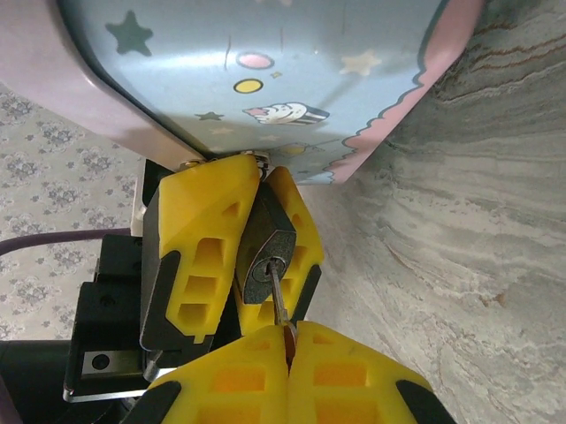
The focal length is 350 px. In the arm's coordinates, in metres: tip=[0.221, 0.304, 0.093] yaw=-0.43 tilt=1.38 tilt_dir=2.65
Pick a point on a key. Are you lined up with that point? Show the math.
Key: at (279, 306)
Spot straight below the gripper: (524, 305)
Error right in the picture ≈ -0.010 m
Error up in the picture ≈ 0.004 m
Picture right, in the arm's axes = (cos(yaw), sin(yaw)) = (cos(-0.43), sin(-0.43)) = (0.909, -0.417)
Picture up, in the arm's axes = (-sin(yaw), cos(yaw)) = (0.417, 0.909)
Move = error right * picture right + error up * picture up = -0.010 * (0.909, -0.417) + 0.004 * (0.417, 0.909) = (-0.007, 0.008) m
Goal = tip + move = (0.221, 0.304) + (-0.007, 0.008) = (0.214, 0.312) m
Length of the move = sqrt((-0.007)^2 + 0.008^2) = 0.011 m
Lined up (within 0.02 m)? 0.011 < 0.02, so yes
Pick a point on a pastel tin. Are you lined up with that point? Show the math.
Pastel tin: at (265, 71)
Spot straight below the gripper: (524, 305)
Error right in the picture ≈ 0.002 m
Error up in the picture ≈ 0.068 m
Picture right, in the arm's axes = (cos(yaw), sin(yaw)) = (cos(-0.43), sin(-0.43)) = (0.909, -0.417)
Picture up, in the arm's axes = (-sin(yaw), cos(yaw)) = (0.417, 0.909)
Move = error right * picture right + error up * picture up = 0.002 * (0.909, -0.417) + 0.068 * (0.417, 0.909) = (0.030, 0.061) m
Goal = tip + move = (0.221, 0.304) + (0.030, 0.061) = (0.251, 0.365) m
Length of the move = sqrt(0.030^2 + 0.061^2) = 0.068 m
Lined up (within 0.02 m)? 0.068 >= 0.02, so no
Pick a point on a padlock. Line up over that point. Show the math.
Padlock: at (263, 252)
Spot straight below the gripper: (524, 305)
Error right in the picture ≈ -0.020 m
Error up in the picture ≈ 0.017 m
Picture right, in the arm's axes = (cos(yaw), sin(yaw)) = (cos(-0.43), sin(-0.43)) = (0.909, -0.417)
Picture up, in the arm's axes = (-sin(yaw), cos(yaw)) = (0.417, 0.909)
Move = error right * picture right + error up * picture up = -0.020 * (0.909, -0.417) + 0.017 * (0.417, 0.909) = (-0.011, 0.024) m
Goal = tip + move = (0.221, 0.304) + (-0.011, 0.024) = (0.210, 0.328) m
Length of the move = sqrt((-0.011)^2 + 0.024^2) = 0.026 m
Already lined up (within 0.02 m)? 0.026 >= 0.02, so no
